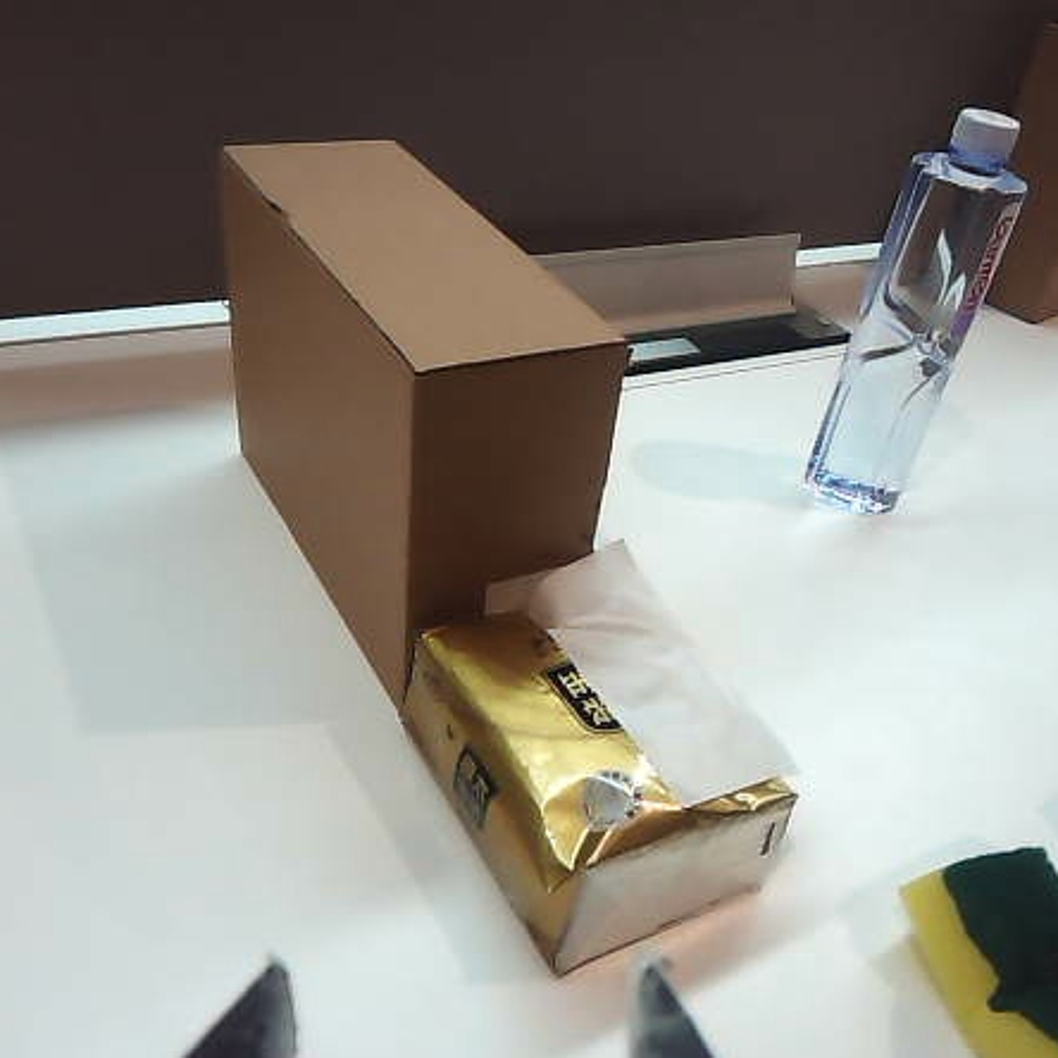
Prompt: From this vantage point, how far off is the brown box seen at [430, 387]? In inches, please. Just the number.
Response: 15.0

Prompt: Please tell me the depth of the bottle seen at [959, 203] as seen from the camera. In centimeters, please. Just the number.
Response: 56.8

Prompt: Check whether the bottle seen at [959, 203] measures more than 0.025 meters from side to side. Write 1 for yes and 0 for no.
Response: 1

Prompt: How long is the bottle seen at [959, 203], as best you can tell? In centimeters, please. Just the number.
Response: 23.3

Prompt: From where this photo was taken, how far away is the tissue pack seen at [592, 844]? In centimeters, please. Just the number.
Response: 36.9

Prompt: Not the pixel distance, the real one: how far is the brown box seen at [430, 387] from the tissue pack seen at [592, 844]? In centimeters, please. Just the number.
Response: 16.9

